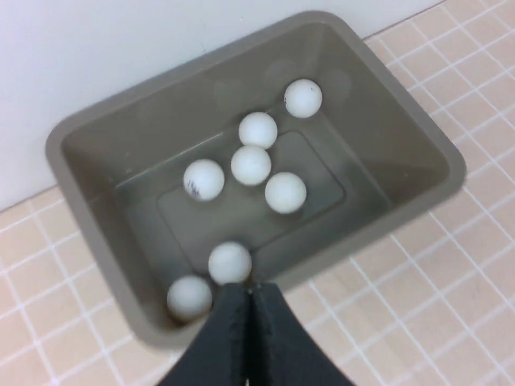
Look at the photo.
**Question:** Would a ruler show the ball at column 303, row 99 as wider than 0.02 metres?
**Answer:** Yes.

